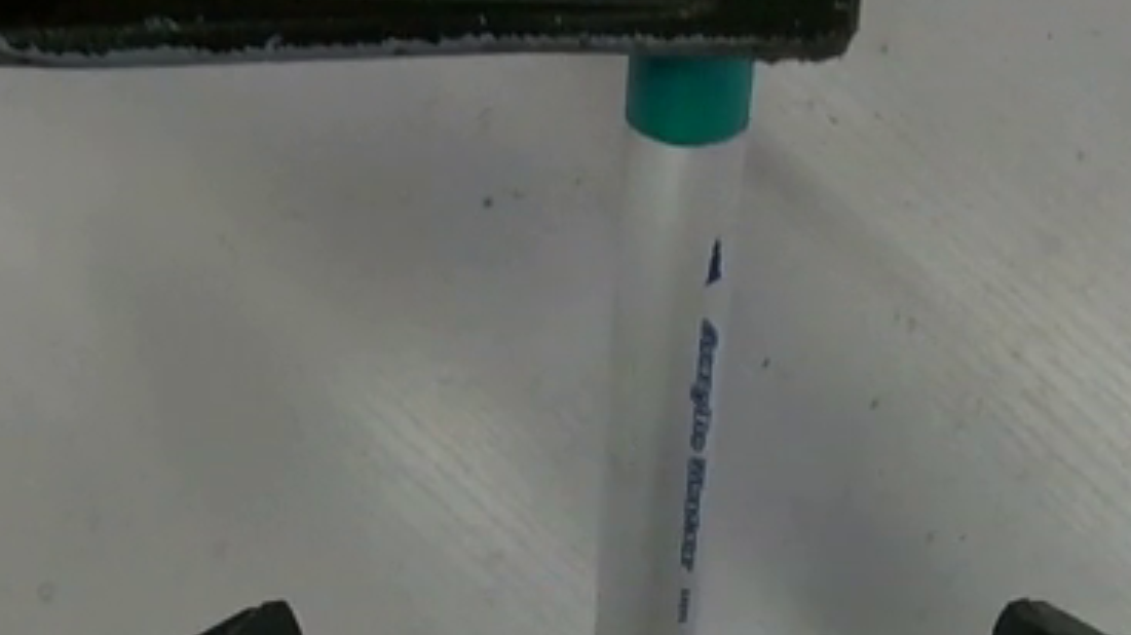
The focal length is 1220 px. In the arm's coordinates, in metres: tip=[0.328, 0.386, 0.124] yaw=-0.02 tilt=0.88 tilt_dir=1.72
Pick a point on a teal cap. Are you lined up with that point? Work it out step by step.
Teal cap: pixel (685, 103)
Spot straight below the gripper: (750, 512)
Error right in the picture ≈ 0.012 m (measured in the arm's xy plane; from this camera angle, the point appears left of the landing spot)
Error up in the picture ≈ 0.048 m
Picture right, in the arm's axes = (cos(yaw), sin(yaw)) = (cos(-0.02), sin(-0.02)) = (1.000, -0.020)
Picture up, in the arm's axes = (-sin(yaw), cos(yaw)) = (0.020, 1.000)
Move = error right * picture right + error up * picture up = 0.012 * (1.000, -0.020) + 0.048 * (0.020, 1.000) = (0.013, 0.048) m
New position = tip + move = (0.328, 0.386) + (0.013, 0.048) = (0.341, 0.434) m
Distance to move = sqrt(0.013^2 + 0.048^2) = 0.050 m
Lined up (within 0.02 m)? 0.050 >= 0.02, so no
